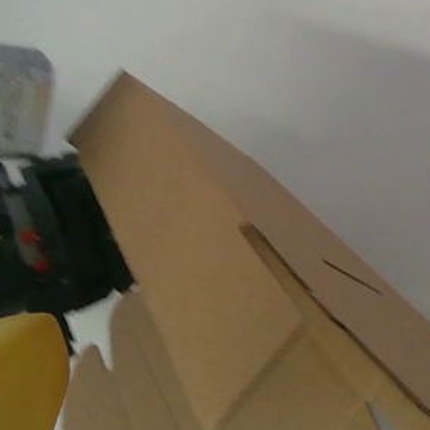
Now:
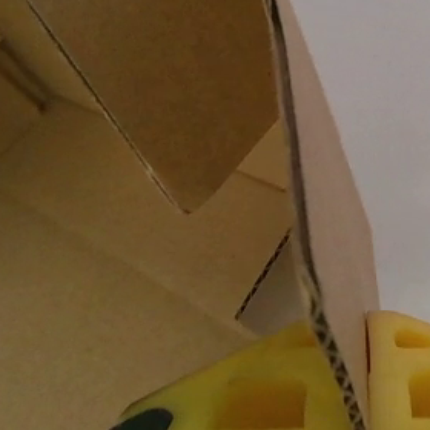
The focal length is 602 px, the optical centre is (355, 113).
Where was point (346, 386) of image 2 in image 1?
on the gripper
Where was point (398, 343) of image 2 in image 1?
on the gripper
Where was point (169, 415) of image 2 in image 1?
on the gripper
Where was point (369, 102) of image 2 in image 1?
out of view
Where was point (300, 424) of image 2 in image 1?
on the gripper
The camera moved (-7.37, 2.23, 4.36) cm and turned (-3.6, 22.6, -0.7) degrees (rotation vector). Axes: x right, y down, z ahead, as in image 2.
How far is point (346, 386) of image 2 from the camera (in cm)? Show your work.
In image 1: it moves with the camera, so can't triangulate
Estimated depth ≈ 6.2 cm
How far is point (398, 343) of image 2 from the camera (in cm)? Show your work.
In image 1: it moves with the camera, so can't triangulate
Estimated depth ≈ 8.1 cm
